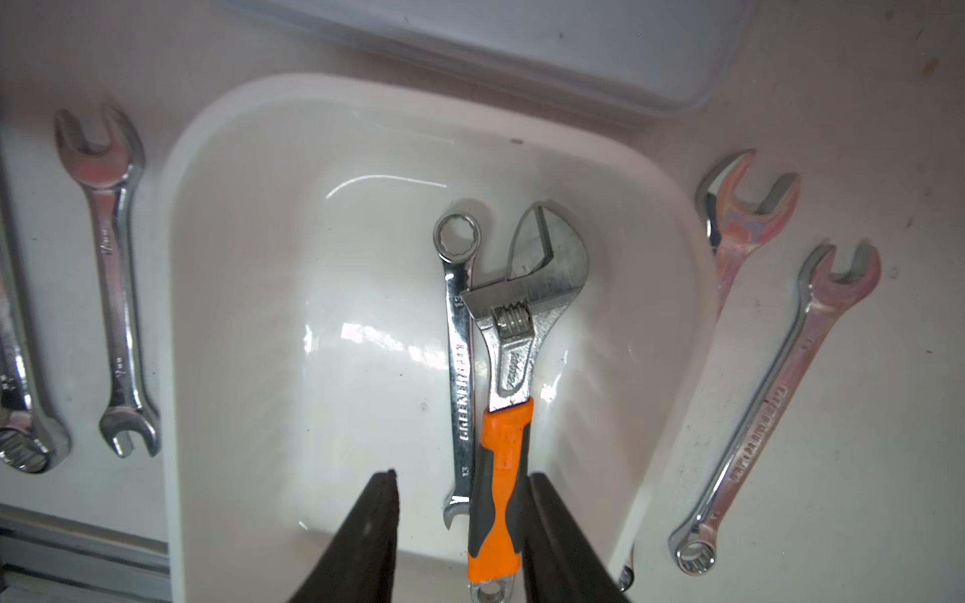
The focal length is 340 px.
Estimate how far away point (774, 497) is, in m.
0.192
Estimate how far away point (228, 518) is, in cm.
15.6
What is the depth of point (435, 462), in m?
0.195
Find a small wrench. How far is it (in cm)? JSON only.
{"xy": [457, 262], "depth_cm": 16.4}
